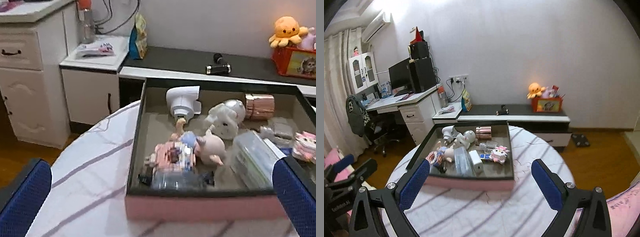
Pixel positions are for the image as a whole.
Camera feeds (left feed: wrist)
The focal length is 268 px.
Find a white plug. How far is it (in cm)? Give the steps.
Pixel: (182, 100)
Opposite edges: (182, 86), (183, 121)
Apparent size = √((183 - 182)² + (121 - 86)²) = 35 px
Physical size ≈ 5.5 cm
Depth = focal length · physical size / apparent size = 268 · 5.5 / 35 = 42.1 cm
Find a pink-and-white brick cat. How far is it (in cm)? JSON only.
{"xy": [308, 146], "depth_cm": 32.2}
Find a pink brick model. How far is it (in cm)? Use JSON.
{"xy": [170, 158], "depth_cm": 32.7}
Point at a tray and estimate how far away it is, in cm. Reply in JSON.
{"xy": [201, 206], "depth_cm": 25.9}
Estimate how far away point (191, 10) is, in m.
1.404
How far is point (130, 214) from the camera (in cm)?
27.1
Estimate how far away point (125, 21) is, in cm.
147.2
